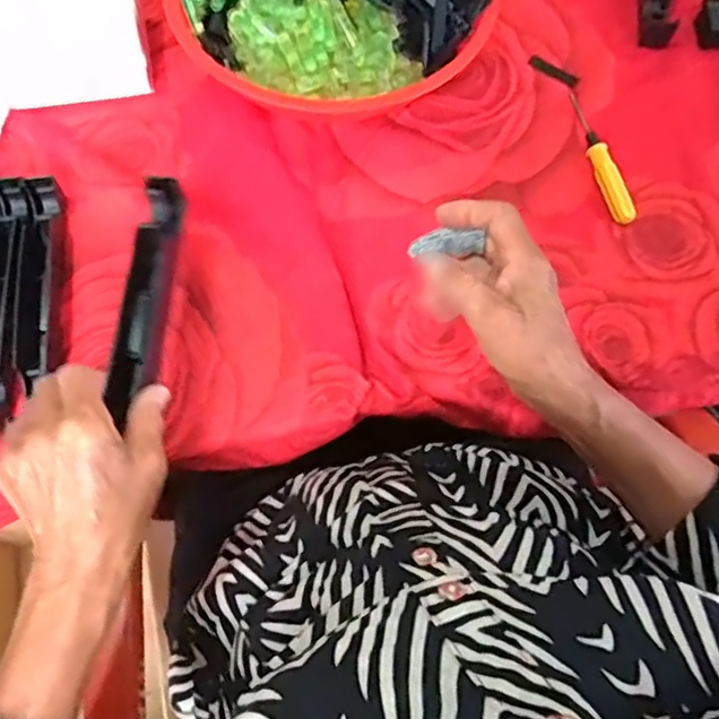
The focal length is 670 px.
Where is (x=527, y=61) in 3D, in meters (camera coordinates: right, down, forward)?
(0.146, -0.262, 0.594)

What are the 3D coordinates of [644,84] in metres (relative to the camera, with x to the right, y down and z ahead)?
(0.233, -0.228, 0.566)

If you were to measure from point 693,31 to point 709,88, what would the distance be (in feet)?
0.192

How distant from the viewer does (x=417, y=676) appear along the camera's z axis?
263 millimetres

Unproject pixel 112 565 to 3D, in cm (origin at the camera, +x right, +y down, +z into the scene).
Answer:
(-12.4, 10.3, 33.2)

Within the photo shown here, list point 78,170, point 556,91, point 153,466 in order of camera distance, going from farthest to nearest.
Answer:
point 556,91
point 78,170
point 153,466

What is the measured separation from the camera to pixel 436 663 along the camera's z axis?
0.883 feet

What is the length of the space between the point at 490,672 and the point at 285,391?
250 mm

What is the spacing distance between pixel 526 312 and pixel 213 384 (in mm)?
219

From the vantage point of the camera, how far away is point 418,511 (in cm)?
39.8

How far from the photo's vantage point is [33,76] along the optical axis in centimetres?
52.9

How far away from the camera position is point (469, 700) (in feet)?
0.817

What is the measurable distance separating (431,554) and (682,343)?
267 millimetres

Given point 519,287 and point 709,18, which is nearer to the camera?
point 519,287

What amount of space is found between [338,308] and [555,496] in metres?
0.196

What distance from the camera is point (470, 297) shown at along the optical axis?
1.232 feet

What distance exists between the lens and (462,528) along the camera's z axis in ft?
1.248

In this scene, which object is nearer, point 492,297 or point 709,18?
point 492,297

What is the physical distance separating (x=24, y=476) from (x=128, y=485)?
0.051 m

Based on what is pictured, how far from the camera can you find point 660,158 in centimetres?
55.4

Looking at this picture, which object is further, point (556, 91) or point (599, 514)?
point (556, 91)

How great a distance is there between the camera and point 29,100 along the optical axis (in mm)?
536

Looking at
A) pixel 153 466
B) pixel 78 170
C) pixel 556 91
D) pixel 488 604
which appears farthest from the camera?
pixel 556 91
